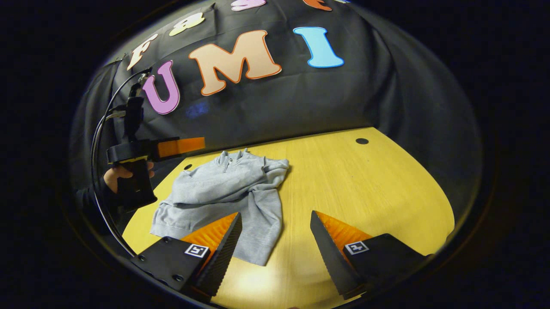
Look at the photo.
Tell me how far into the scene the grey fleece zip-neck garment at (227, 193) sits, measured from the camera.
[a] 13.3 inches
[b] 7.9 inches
a
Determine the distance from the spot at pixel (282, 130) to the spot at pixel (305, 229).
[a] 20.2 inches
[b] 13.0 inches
a
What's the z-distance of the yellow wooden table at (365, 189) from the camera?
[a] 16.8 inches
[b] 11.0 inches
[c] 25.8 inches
b
